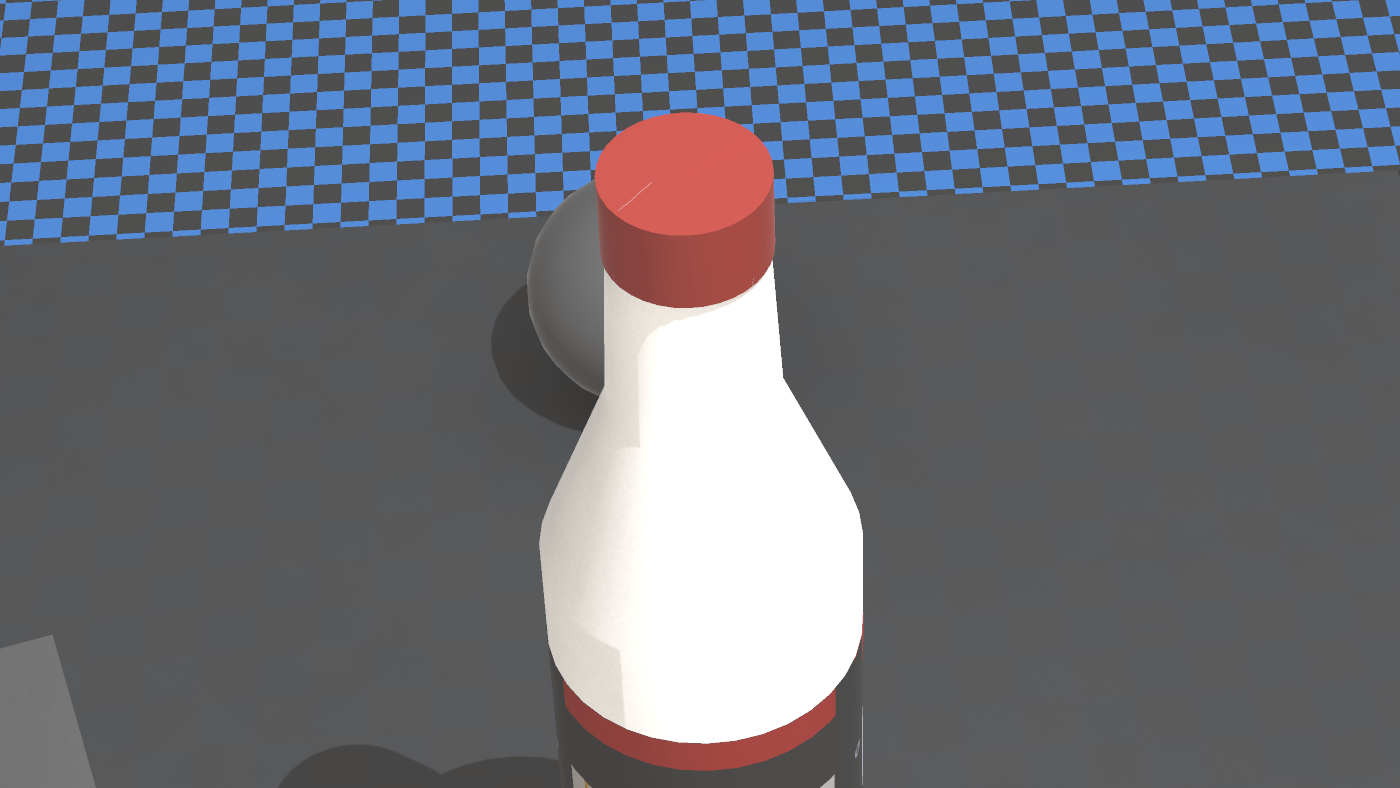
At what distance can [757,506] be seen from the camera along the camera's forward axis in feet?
2.196

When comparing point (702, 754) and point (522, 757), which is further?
point (522, 757)

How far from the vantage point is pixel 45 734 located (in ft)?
1.618

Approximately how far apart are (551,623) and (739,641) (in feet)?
0.137

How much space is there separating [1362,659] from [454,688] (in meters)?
0.205

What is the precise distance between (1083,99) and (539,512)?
1227mm

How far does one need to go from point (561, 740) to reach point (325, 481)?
7.42 inches

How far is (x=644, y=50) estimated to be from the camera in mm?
2117

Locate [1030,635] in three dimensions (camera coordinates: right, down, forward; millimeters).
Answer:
(75, 55, 861)

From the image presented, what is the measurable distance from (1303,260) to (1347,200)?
2.5cm

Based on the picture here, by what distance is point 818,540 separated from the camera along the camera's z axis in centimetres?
68.2

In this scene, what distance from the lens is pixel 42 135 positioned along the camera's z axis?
2084mm

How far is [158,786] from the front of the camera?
2.754ft

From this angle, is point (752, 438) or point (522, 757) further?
point (522, 757)

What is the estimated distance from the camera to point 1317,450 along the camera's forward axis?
35.34 inches

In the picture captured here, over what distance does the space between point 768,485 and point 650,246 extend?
62 millimetres

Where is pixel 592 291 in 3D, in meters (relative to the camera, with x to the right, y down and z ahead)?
(-0.025, -0.024, 0.876)

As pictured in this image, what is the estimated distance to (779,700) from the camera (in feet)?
2.277

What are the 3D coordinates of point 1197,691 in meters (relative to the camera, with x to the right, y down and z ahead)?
(0.112, 0.067, 0.849)

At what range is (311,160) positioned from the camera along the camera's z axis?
2064 mm

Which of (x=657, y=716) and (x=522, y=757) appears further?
(x=522, y=757)
